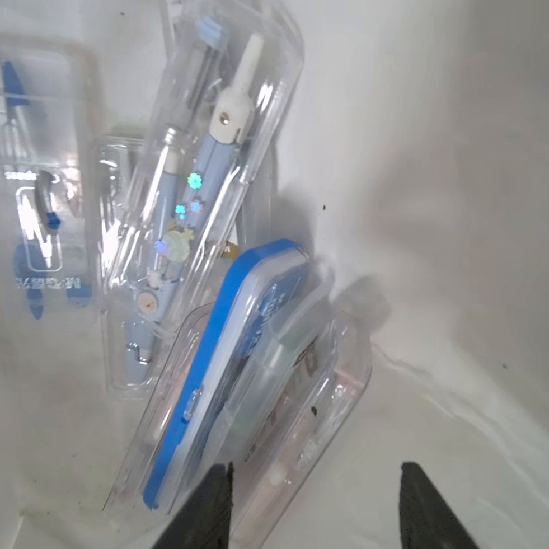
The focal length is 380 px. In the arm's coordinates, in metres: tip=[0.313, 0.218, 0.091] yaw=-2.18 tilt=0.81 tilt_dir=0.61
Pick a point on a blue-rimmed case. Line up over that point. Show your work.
Blue-rimmed case: pixel (230, 356)
Going straight down, the gripper lands at: (449, 367)
Gap right in the image ≈ -0.062 m
Gap up in the image ≈ 0.003 m
Image right, in the arm's axes = (cos(yaw), sin(yaw)) = (cos(-2.18), sin(-2.18)) = (-0.572, -0.820)
Image up, in the arm's axes = (-sin(yaw), cos(yaw)) = (0.820, -0.572)
Move = gap right × image right + gap up × image up = -0.062 × (-0.572, -0.820) + 0.003 × (0.820, -0.572) = (0.038, 0.049) m
Target = tip + move = (0.313, 0.218) + (0.038, 0.049) = (0.351, 0.267) m
Length of the move = √(0.038² + 0.049²) = 0.062 m
Lined up before the move (within 0.02 m)? 0.062 ≥ 0.02, so no
